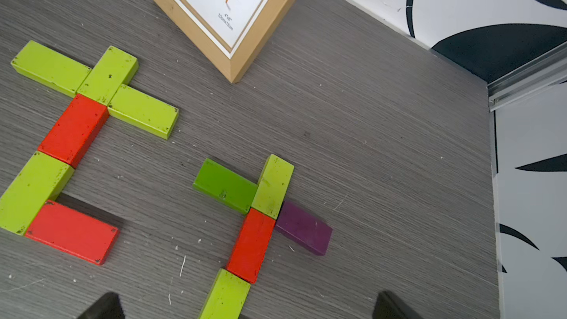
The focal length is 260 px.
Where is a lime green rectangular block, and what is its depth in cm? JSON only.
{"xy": [38, 63], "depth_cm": 24.7}
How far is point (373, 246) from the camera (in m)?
0.29
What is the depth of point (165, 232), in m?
0.24
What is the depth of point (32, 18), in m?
0.28
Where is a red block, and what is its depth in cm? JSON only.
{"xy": [62, 227], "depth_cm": 21.0}
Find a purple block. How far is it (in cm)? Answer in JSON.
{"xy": [299, 224], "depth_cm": 26.7}
